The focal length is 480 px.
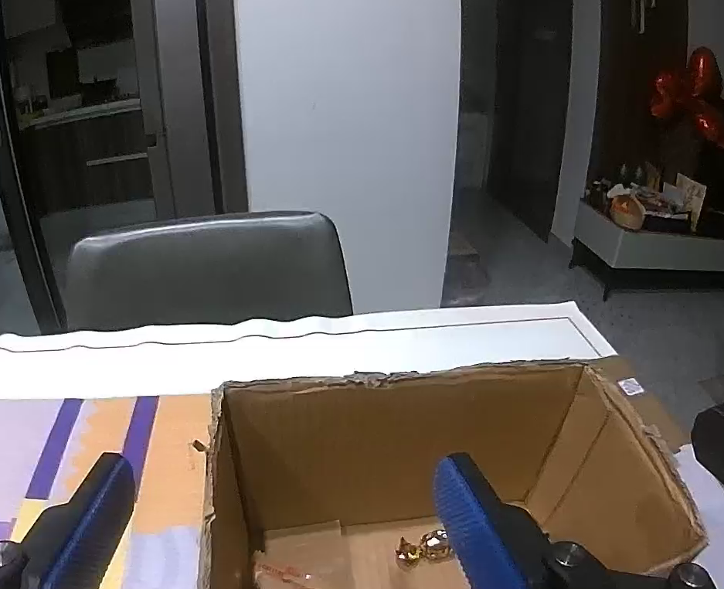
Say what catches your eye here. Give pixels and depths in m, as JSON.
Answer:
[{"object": "gold-wrapped candy", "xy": [430, 546], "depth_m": 0.298}, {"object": "open cardboard box", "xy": [358, 450], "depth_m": 0.282}, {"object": "white table", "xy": [367, 341], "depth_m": 0.556}]

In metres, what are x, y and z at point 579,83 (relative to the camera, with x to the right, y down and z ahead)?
(1.212, -1.141, 2.205)

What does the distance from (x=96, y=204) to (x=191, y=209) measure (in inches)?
82.39

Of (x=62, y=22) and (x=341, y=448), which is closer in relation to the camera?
(x=341, y=448)

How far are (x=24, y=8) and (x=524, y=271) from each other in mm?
3699

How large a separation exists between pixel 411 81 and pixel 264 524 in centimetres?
117.4

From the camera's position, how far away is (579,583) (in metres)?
0.067

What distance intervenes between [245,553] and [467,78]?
360.9cm

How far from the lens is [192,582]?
10.92 inches

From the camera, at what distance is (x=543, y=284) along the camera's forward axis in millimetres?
2292

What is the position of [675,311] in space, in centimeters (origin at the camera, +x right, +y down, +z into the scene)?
(169.9, 5.2, 215.1)

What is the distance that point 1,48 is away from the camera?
975 mm

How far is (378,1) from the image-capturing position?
1.070 meters

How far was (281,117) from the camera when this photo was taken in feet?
3.857

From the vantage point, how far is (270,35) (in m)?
1.062

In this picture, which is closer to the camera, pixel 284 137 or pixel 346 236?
pixel 284 137

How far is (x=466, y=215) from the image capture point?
307.7 centimetres

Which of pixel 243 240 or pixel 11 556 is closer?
pixel 11 556
